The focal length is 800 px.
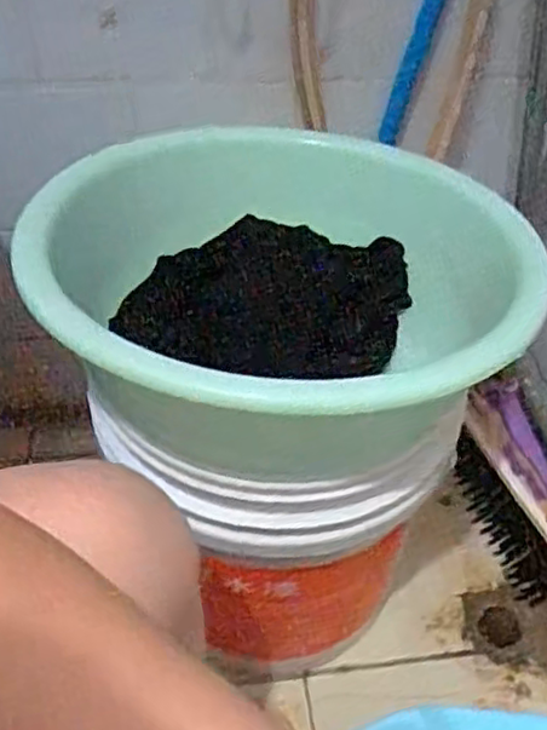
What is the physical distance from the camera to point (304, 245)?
61.3cm

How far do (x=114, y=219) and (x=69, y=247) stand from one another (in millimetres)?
42

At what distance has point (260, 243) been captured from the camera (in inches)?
23.85

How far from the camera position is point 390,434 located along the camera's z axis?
0.521 m

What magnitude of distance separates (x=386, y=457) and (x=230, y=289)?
0.179 meters

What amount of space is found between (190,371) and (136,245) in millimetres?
258

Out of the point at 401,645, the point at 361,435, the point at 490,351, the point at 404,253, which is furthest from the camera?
the point at 401,645

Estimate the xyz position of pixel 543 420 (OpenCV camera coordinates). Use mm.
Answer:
(281, 58, 822)

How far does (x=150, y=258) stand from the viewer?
667 millimetres

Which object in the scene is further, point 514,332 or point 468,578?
point 468,578

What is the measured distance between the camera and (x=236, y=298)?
61.4 cm

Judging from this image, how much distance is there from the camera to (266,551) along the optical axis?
22.94 inches

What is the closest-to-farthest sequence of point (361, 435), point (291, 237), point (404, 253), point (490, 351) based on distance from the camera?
point (490, 351) → point (361, 435) → point (291, 237) → point (404, 253)

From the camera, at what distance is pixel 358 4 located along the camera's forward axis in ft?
2.496

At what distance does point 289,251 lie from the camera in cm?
61.1

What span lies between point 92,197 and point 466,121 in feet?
1.174

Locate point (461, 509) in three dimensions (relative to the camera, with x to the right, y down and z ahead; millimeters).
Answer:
(219, 167, 922)

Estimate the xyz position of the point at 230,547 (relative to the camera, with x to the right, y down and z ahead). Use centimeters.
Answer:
(-3.1, 13.3, 58.4)

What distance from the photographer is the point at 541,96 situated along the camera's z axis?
0.725m

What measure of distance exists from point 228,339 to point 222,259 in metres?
0.064

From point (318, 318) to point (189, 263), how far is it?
0.112m

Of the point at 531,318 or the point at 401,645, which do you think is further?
the point at 401,645

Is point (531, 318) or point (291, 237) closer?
point (531, 318)
